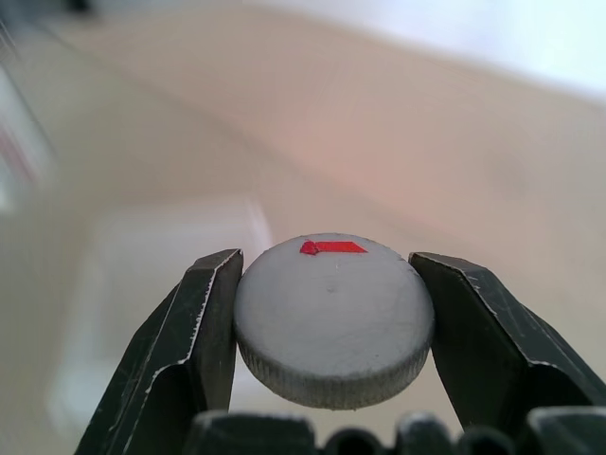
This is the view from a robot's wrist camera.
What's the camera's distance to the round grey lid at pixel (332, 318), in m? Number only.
0.081
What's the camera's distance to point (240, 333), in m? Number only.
0.081
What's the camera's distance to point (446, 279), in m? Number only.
0.082
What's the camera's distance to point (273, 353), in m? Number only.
0.074
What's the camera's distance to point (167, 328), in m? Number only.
0.064
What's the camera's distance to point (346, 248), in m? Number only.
0.100
